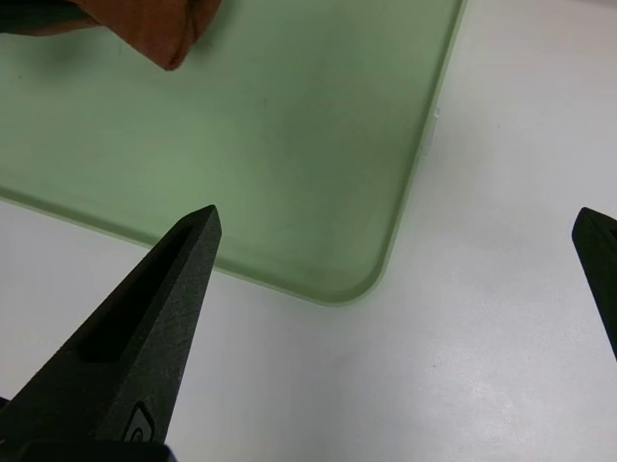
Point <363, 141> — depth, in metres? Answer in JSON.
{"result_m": 0.302}

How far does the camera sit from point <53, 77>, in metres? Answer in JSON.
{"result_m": 0.351}

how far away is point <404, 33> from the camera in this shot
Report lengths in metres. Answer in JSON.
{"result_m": 0.298}

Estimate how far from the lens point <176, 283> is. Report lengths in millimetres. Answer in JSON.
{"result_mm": 93}

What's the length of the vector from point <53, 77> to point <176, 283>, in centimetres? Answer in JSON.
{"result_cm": 32.3}

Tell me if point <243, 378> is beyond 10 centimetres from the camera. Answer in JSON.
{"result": true}

